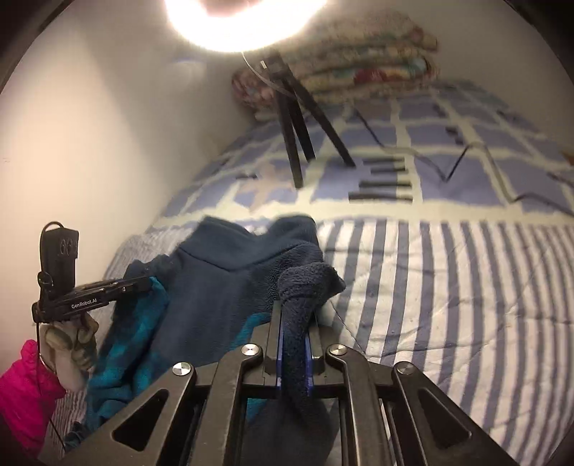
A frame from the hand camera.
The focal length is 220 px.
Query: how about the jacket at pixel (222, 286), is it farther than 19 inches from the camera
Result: no
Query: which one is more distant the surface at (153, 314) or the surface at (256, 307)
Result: The surface at (153, 314) is deeper.
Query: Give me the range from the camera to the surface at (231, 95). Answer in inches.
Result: Roughly 29.5 inches.
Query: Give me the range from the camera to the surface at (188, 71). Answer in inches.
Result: It's roughly 22.7 inches from the lens.
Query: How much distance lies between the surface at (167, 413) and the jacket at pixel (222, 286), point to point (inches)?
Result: Straight line: 6.2 inches.
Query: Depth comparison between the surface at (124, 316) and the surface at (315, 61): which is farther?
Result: The surface at (315, 61) is more distant.
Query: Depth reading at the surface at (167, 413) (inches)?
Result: About 1.6 inches from the camera.
